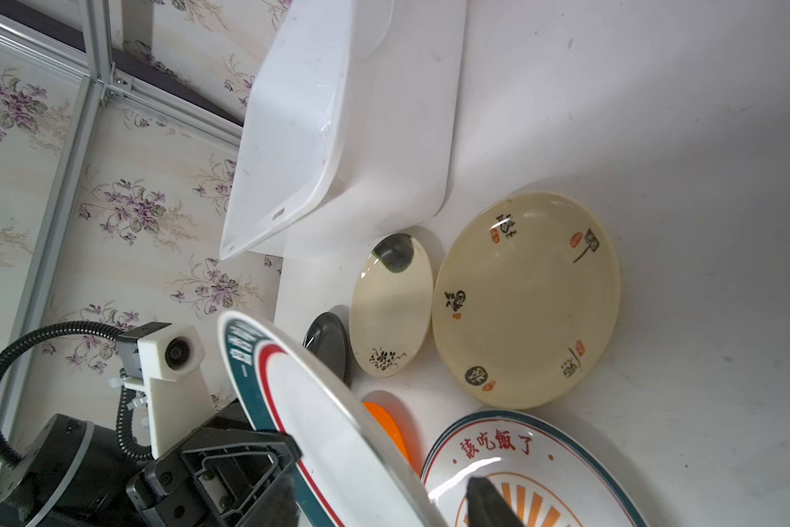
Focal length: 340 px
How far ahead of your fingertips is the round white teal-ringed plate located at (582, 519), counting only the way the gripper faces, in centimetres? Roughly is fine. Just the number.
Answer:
6
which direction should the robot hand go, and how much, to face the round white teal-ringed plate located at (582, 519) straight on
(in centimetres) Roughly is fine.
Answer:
12 to the right, then 11 down
